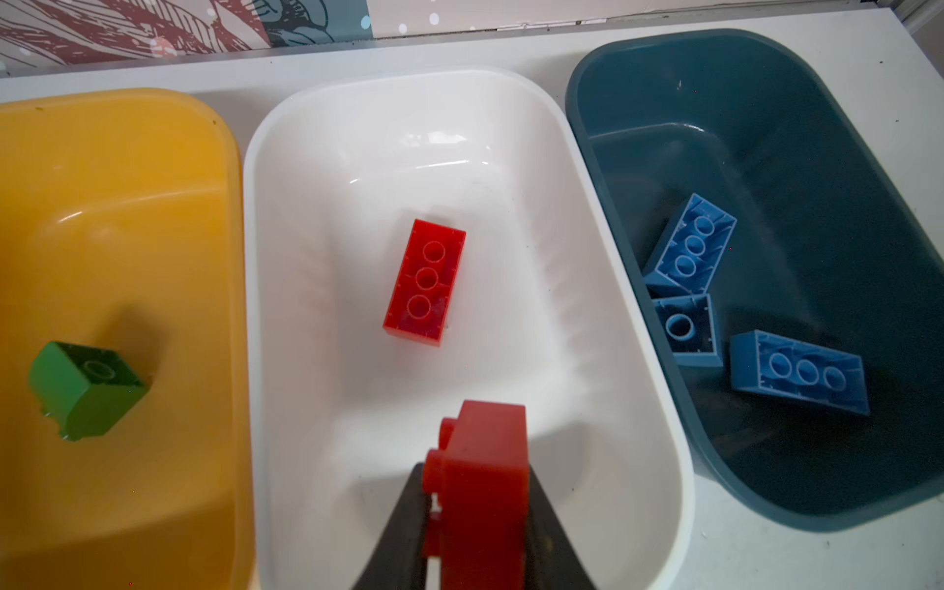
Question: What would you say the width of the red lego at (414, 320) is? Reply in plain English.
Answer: The true width of the red lego at (414, 320) is 3.1 centimetres.

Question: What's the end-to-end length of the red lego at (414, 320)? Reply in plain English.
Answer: The overall length of the red lego at (414, 320) works out to 6.4 centimetres.

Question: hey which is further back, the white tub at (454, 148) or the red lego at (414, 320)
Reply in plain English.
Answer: Measured from the camera, the farther of the white tub at (454, 148) and the red lego at (414, 320) is the white tub.

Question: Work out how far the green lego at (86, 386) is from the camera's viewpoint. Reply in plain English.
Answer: The green lego at (86, 386) sits 15.1 centimetres from the camera.

